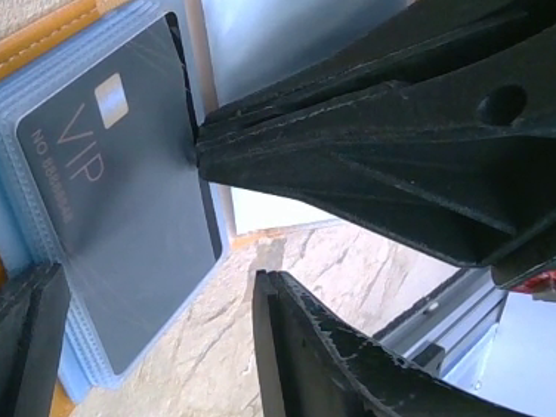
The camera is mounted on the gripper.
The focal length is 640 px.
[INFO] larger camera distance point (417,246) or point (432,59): point (417,246)
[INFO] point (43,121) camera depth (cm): 12.6
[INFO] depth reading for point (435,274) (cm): 46.6
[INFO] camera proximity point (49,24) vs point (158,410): point (49,24)
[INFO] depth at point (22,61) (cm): 12.6
